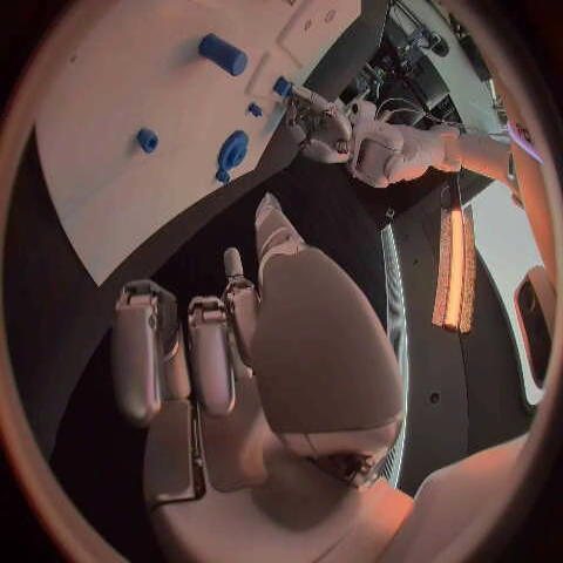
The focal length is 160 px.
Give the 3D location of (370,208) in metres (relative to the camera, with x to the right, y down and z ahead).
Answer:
(1.346, -0.854, 1.981)

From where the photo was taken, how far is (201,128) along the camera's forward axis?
138mm

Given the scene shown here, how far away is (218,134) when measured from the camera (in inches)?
6.80

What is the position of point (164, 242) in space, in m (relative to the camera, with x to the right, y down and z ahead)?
(-0.205, -0.058, 0.244)

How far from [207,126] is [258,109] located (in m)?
0.09

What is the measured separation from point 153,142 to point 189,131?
6.7 cm

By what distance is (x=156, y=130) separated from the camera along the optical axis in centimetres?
9.1

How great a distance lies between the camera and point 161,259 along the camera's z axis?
0.866 feet

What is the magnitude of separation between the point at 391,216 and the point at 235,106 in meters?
2.58

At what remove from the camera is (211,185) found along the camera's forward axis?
25.7 centimetres

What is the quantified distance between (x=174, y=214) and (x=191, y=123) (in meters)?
0.12

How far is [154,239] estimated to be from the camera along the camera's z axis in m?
0.21

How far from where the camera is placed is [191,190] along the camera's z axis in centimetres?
21.1

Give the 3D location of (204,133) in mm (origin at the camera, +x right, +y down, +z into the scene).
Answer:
(-88, -145, 149)

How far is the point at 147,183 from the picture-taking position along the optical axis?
122 mm

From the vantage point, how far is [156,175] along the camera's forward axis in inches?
5.04
